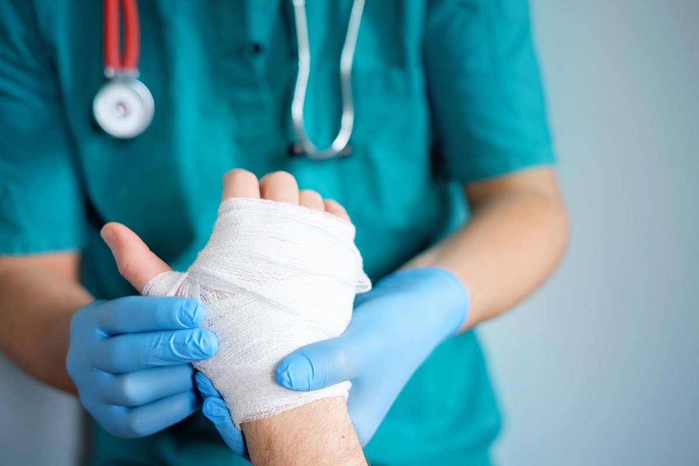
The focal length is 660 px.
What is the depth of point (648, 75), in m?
0.574
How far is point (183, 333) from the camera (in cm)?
37.9
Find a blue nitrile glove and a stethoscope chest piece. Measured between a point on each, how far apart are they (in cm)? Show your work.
Blue nitrile glove: pixel (368, 349), depth: about 40.4 cm
Stethoscope chest piece: pixel (123, 107), depth: about 50.1 cm
Offset in the image plane: about 24.6 cm
Depth offset = 50.1 - 40.4 = 9.7 cm
Straight-line distance = sqrt(offset in the image plane^2 + depth offset^2) = sqrt(24.6^2 + 9.7^2) = 26.4 cm
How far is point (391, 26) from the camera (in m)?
0.516
